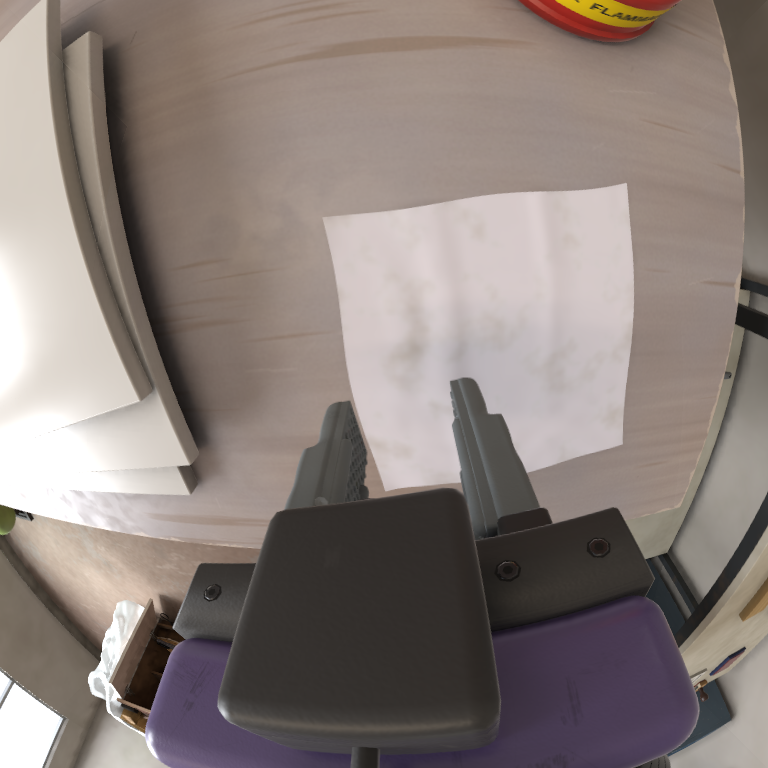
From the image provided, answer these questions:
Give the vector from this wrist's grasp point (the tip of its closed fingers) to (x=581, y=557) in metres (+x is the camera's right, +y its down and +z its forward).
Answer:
(0.026, 0.017, -0.100)

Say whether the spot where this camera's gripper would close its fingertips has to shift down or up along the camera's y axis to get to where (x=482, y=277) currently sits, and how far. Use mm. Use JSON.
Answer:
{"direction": "up", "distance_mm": 85}

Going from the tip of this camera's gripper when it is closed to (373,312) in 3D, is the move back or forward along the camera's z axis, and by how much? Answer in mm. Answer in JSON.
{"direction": "forward", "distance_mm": 97}

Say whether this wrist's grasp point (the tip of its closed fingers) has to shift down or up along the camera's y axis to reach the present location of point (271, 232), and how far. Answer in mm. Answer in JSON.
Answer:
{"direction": "up", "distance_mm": 116}

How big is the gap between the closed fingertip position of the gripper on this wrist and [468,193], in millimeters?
157

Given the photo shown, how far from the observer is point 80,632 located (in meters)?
2.156

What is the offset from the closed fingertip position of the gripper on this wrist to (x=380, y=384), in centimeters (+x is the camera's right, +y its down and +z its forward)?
(-1.2, -1.4, 11.7)

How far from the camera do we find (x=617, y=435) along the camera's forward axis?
29.0 centimetres

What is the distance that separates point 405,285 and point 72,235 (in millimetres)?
233

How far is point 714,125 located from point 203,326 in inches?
17.69

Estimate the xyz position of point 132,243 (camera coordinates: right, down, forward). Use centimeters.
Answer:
(-19.2, -10.7, 23.3)

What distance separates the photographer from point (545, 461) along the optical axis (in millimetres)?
301

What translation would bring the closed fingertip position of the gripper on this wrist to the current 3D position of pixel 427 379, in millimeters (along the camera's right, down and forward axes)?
(22, -18, 115)

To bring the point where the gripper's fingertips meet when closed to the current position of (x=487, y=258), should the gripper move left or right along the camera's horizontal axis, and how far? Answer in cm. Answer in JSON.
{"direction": "right", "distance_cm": 5.9}

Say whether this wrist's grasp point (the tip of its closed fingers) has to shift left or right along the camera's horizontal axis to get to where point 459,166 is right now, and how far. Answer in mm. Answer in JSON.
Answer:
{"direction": "right", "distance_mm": 39}

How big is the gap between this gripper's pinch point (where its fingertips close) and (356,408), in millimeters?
130

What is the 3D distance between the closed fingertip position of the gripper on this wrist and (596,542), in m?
0.104

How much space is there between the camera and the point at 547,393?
274 mm

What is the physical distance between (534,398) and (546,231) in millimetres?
125

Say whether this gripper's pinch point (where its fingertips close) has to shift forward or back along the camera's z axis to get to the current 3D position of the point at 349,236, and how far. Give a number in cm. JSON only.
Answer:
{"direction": "forward", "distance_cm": 7.6}
